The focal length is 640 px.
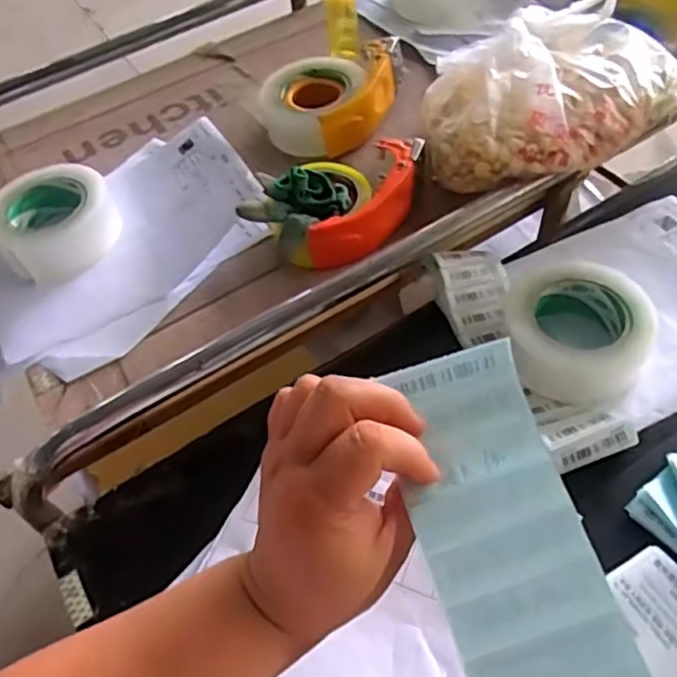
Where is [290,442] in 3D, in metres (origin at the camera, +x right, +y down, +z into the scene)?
(-0.022, 0.047, 0.286)

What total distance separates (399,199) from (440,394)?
0.347 meters

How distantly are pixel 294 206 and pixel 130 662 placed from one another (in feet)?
1.393

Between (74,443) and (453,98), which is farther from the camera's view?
(453,98)

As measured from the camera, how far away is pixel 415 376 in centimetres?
31.0

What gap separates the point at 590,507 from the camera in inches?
19.83

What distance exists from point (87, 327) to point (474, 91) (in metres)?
0.455

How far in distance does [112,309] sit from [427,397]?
0.426 metres

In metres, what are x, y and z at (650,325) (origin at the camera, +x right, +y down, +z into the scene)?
(0.263, -0.011, 0.538)

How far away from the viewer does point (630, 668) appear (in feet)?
0.860

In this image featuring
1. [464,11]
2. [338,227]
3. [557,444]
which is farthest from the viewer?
[464,11]

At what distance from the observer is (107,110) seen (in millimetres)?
848

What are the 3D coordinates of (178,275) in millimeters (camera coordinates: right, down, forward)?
(-159, -63, 638)

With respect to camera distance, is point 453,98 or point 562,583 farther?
point 453,98

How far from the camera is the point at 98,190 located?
2.202 ft

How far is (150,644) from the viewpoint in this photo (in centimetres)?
29.4

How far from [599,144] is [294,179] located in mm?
292

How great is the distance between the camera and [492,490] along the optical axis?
0.295 m

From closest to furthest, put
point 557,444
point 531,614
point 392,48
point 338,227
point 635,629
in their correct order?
point 531,614
point 635,629
point 557,444
point 338,227
point 392,48

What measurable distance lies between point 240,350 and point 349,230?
0.513ft

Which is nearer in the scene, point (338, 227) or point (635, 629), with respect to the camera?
point (635, 629)

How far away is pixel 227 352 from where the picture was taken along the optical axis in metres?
0.540

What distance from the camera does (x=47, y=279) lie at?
651mm
